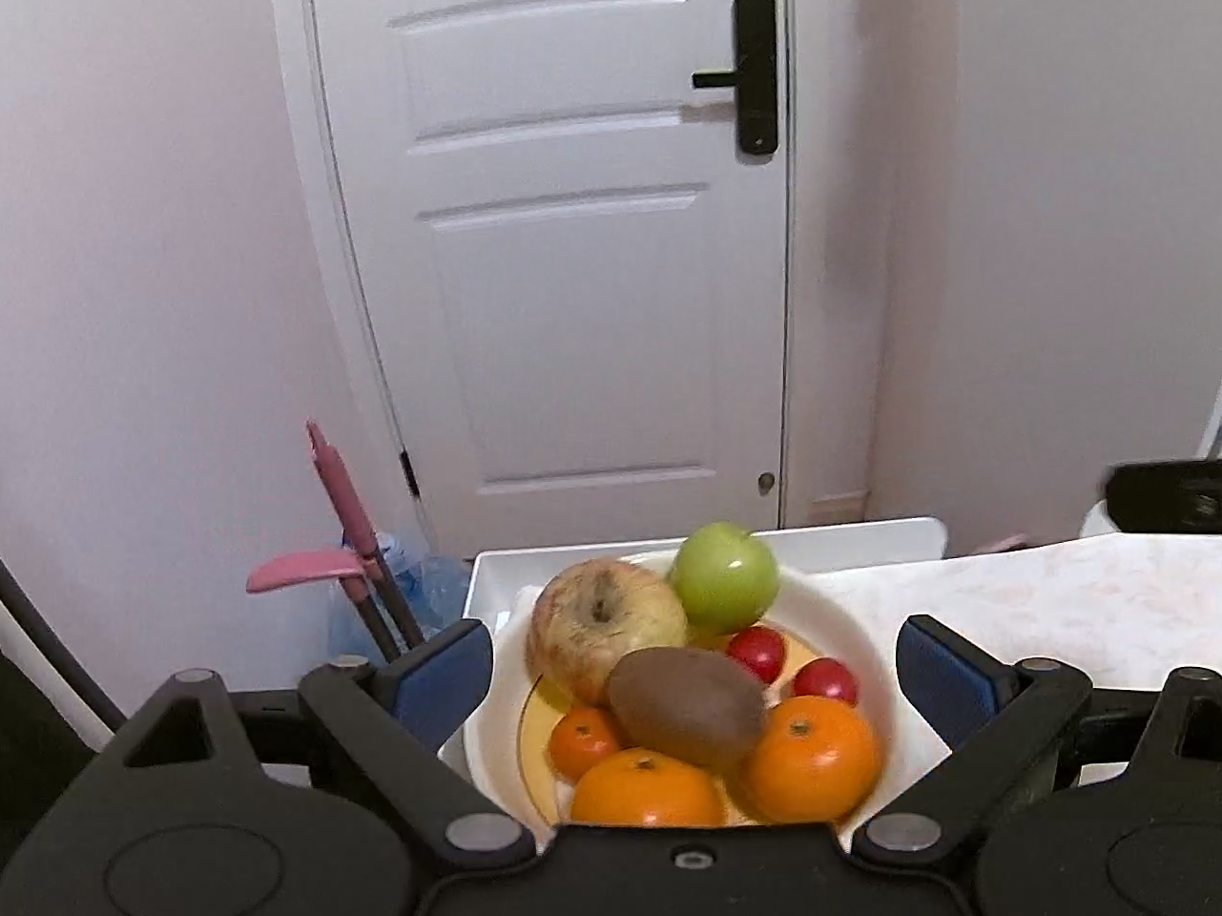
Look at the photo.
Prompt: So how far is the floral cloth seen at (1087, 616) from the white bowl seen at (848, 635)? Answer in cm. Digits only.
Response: 16.0

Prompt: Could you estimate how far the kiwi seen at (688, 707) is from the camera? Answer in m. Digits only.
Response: 0.263

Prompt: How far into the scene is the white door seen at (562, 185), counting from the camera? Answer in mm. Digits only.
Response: 1086

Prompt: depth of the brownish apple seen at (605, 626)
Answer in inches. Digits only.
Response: 11.9

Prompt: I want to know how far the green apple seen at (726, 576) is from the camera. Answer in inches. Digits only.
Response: 13.1

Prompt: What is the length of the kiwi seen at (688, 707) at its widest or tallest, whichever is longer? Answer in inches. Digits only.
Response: 2.6

